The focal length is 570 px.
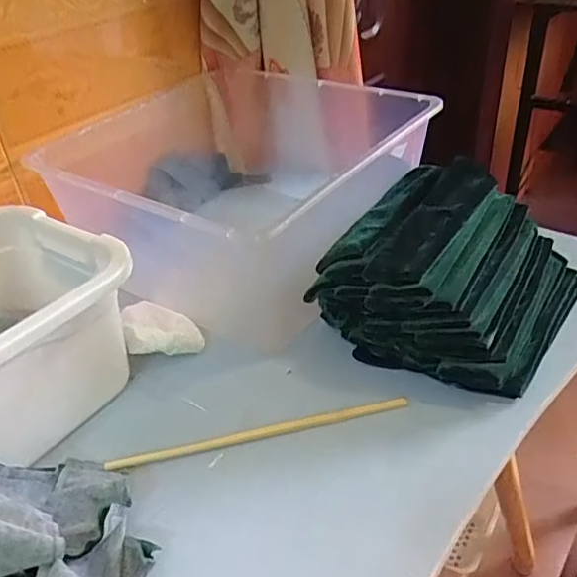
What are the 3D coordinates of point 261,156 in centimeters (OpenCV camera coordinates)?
(-3.6, -17.5, 75.7)

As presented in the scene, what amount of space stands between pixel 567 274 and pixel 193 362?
1.118 ft

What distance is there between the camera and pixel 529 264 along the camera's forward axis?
1.601ft

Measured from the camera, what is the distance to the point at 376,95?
0.602 m

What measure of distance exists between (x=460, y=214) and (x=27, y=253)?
0.370 metres

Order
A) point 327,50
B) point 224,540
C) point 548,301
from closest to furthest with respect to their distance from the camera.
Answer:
point 224,540 < point 548,301 < point 327,50

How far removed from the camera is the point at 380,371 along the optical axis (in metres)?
0.478

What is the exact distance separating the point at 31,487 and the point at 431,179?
400mm

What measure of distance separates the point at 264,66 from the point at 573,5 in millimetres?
1103

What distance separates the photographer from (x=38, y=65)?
0.529 metres

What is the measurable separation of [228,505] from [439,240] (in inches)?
9.91

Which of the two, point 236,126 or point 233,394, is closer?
point 233,394

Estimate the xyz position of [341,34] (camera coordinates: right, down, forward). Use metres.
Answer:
(0.060, -0.286, 0.644)

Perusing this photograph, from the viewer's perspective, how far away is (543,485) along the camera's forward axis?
3.557 ft

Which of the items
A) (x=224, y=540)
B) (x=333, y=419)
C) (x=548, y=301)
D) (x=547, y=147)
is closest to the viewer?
(x=224, y=540)

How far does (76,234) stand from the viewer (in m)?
0.460

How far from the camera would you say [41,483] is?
1.244 feet

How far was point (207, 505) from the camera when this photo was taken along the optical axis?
38.9 centimetres

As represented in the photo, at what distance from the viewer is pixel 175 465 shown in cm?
41.1

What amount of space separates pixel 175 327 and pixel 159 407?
75mm

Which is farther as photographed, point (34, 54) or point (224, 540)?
point (34, 54)

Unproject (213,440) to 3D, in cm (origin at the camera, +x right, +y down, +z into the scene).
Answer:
(-5.6, 11.3, 42.4)
